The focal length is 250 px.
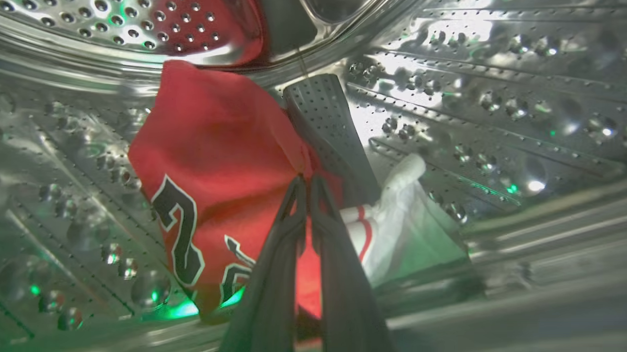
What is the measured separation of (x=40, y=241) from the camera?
0.17 metres

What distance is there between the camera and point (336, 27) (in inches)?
10.66

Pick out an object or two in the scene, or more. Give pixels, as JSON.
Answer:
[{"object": "steel drum", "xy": [495, 85]}, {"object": "red jersey", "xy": [210, 146]}, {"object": "grey paddle", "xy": [325, 126]}]

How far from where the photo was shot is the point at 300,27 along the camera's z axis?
0.26 meters

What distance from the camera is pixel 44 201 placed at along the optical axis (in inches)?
7.08

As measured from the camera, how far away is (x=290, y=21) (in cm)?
25.4

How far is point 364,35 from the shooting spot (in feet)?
0.88

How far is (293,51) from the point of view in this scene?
0.914 feet

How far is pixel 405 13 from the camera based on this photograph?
244mm
